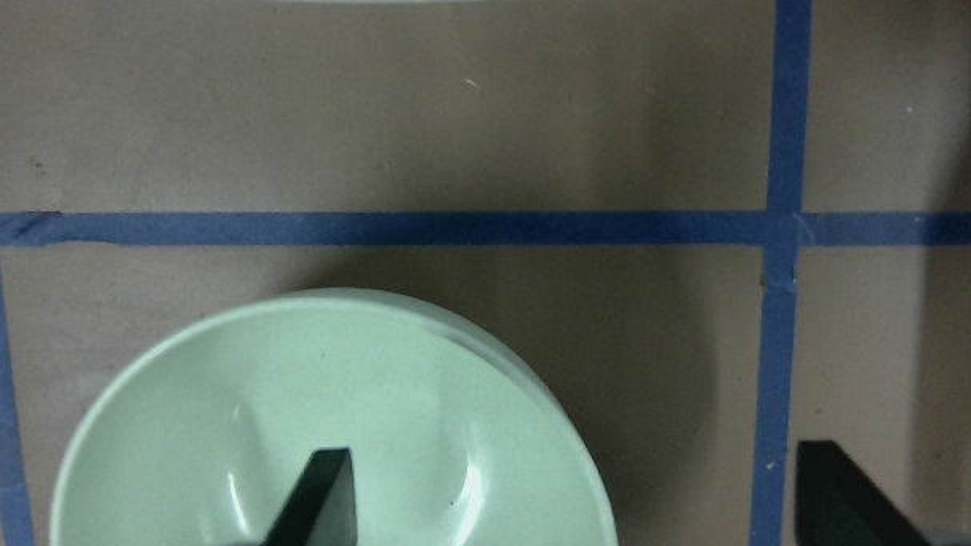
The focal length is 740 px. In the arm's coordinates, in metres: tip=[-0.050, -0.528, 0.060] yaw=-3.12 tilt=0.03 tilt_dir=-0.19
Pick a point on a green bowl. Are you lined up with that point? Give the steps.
Green bowl: at (477, 482)
Going straight down, the gripper lands at: (568, 442)
Gap right in the image ≈ -0.026 m
Gap up in the image ≈ -0.035 m
Image right, in the arm's axes = (cos(yaw), sin(yaw)) = (cos(-3.12), sin(-3.12)) = (-1.000, -0.022)
Image up, in the arm's axes = (-sin(yaw), cos(yaw)) = (0.022, -1.000)
Move = gap right · image right + gap up · image up = -0.026 · (-1.000, -0.022) + (-0.035) · (0.022, -1.000) = (0.025, 0.036) m
Target = tip + move = (-0.050, -0.528) + (0.025, 0.036) = (-0.025, -0.492) m
Length of the move = √(0.025² + 0.036²) = 0.044 m
Lined up (within 0.02 m)? 0.044 ≥ 0.02, so no
